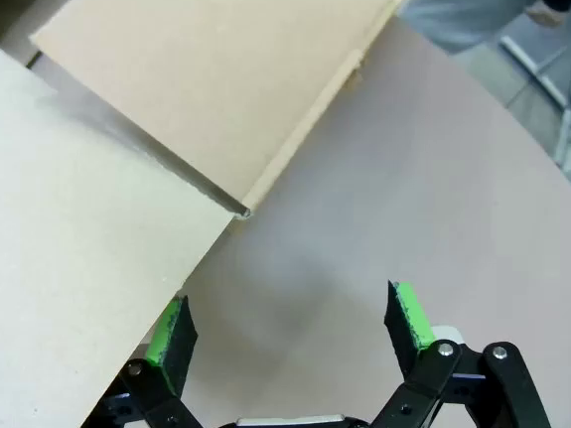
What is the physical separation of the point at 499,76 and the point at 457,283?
1548 millimetres

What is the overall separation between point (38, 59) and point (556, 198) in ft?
1.70

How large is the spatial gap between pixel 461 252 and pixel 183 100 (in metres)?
0.25

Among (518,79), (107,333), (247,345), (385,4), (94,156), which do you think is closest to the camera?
(107,333)

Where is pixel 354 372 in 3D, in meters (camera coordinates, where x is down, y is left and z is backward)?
(0.122, -0.053, -0.259)

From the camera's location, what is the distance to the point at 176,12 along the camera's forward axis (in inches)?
5.41

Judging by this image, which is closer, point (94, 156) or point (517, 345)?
point (94, 156)

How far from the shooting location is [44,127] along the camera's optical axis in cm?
13.6

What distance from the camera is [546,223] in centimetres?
30.6

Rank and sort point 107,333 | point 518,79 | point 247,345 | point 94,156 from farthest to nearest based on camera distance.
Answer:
point 518,79 → point 247,345 → point 94,156 → point 107,333

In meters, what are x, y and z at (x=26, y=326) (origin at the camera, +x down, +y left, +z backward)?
(0.042, 0.096, -0.106)

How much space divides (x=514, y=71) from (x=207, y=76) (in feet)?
5.96

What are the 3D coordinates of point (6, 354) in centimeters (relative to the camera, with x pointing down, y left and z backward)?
(5.2, 10.4, -9.9)

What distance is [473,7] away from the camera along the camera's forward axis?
0.61 m

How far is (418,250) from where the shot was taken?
0.912 feet

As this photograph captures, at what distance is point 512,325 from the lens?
0.940ft

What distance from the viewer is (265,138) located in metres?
0.15

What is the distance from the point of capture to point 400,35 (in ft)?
0.99

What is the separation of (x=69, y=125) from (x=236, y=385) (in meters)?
0.20

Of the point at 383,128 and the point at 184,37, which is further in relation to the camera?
the point at 383,128

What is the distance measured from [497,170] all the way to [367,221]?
14.7 centimetres

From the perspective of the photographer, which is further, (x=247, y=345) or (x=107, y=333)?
(x=247, y=345)

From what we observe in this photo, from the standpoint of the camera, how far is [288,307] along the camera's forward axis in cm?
25.7
